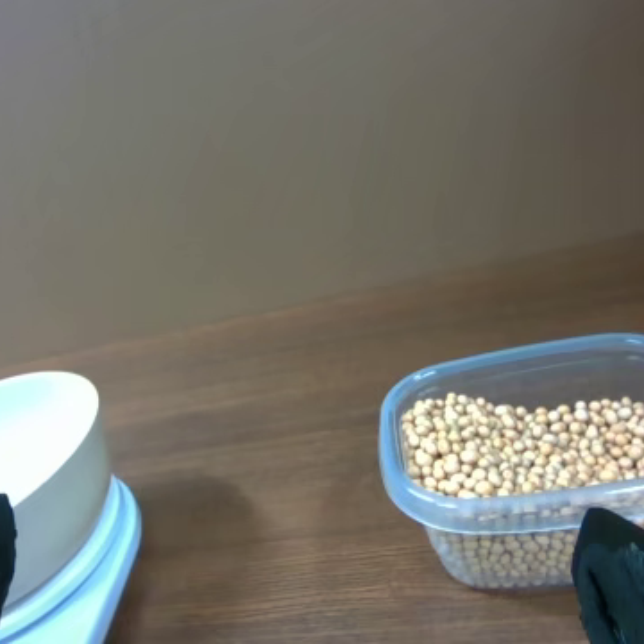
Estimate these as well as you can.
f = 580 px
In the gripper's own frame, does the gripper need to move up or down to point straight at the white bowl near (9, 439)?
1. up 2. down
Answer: 2
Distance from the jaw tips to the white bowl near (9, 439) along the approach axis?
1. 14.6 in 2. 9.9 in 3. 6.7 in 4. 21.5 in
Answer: 2
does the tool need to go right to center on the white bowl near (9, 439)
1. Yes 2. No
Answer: 2
